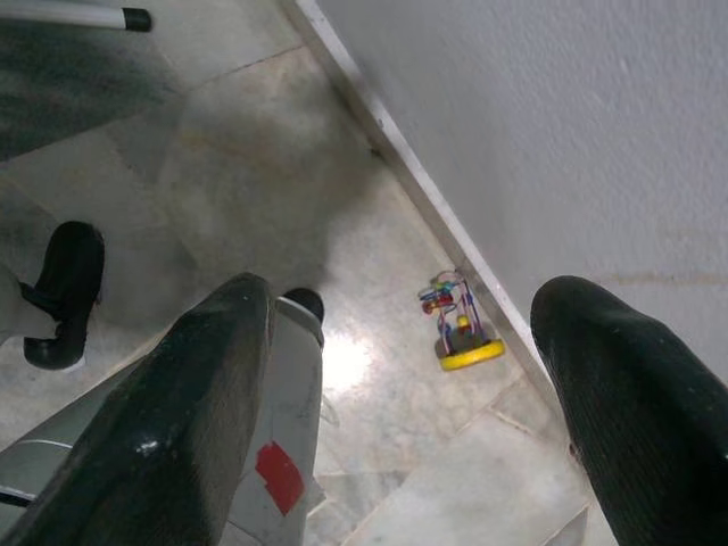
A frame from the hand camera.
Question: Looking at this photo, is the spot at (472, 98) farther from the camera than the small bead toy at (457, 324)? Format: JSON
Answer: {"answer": false}

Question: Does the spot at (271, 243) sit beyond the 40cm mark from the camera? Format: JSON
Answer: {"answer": true}

